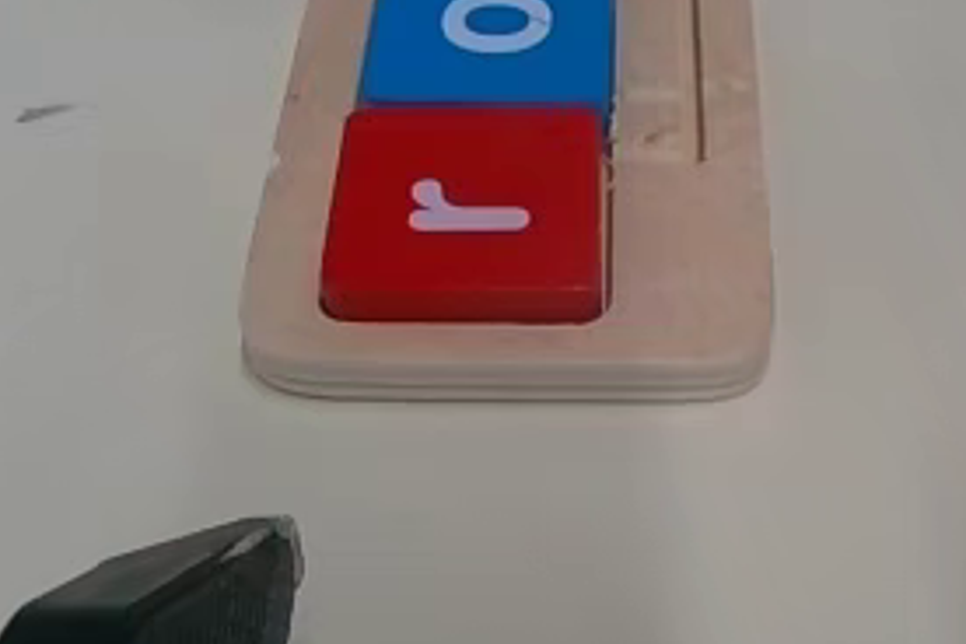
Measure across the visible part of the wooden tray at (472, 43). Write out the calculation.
Physical span ≈ 6.9 cm
Edges: (299, 43), (750, 43)
Apparent span = 750 − 299 = 451 px
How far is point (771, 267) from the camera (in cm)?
19.2
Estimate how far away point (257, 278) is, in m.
0.183
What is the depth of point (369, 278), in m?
0.172
